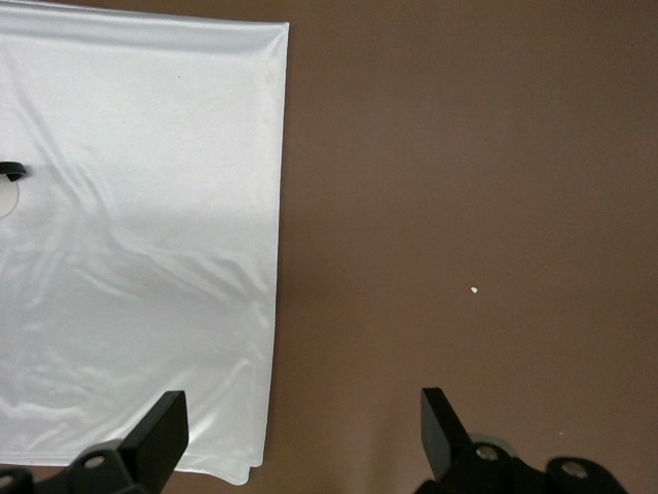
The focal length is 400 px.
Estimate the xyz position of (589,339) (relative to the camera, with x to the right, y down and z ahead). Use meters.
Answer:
(0.410, 0.143, 0.625)

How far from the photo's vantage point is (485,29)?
1.775ft

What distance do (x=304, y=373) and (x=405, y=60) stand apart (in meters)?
0.489

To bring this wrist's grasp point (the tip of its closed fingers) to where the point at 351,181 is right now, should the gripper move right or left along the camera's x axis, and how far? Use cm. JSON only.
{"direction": "right", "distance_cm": 4.0}

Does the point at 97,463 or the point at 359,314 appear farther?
the point at 359,314

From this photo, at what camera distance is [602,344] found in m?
0.627

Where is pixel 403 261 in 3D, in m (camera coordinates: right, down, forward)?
(0.109, 0.020, 0.601)

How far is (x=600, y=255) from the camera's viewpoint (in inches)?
23.63

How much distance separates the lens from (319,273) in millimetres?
603

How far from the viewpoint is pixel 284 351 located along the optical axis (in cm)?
62.7

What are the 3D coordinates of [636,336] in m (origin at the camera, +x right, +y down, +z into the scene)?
(0.484, 0.138, 0.624)

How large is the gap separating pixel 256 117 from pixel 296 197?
0.124 metres

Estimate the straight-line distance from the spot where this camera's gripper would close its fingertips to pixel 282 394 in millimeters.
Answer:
513

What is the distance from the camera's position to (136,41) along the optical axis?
538 millimetres

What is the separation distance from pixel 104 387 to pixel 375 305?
455mm

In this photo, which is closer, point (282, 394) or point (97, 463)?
point (97, 463)

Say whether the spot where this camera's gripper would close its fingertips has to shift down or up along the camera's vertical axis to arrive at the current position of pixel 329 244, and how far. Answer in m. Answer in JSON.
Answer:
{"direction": "up", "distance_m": 0.066}

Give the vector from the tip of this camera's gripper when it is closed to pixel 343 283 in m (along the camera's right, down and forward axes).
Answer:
(0.030, -0.007, 0.443)

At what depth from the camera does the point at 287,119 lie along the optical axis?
0.562 metres

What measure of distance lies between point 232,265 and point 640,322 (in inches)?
25.24

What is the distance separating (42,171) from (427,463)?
75.6 cm

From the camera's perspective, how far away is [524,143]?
570 mm

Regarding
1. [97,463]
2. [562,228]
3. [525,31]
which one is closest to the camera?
[97,463]

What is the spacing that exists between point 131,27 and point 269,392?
56.9 centimetres

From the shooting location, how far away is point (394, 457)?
665mm

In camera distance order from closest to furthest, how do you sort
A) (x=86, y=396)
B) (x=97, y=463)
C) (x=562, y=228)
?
(x=97, y=463) < (x=562, y=228) < (x=86, y=396)
